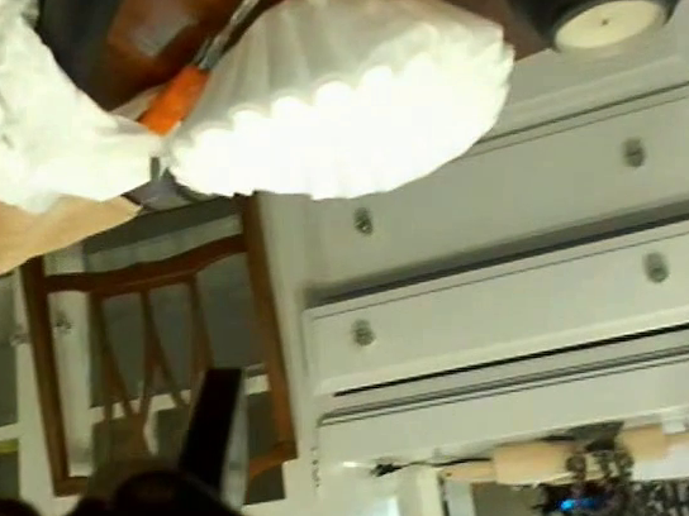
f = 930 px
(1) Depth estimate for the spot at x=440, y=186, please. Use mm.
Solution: The camera is 1382 millimeters from the spot at x=440, y=186.
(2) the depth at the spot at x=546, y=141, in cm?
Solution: Close to 133.4 centimeters.
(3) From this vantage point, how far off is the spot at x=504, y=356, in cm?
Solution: The camera is 129.7 centimeters from the spot at x=504, y=356.
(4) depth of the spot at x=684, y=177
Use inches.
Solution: Estimated at 49.2 inches.
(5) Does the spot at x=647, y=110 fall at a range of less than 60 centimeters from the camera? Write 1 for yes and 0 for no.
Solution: 0
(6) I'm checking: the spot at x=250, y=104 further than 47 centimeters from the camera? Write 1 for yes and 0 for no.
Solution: 0
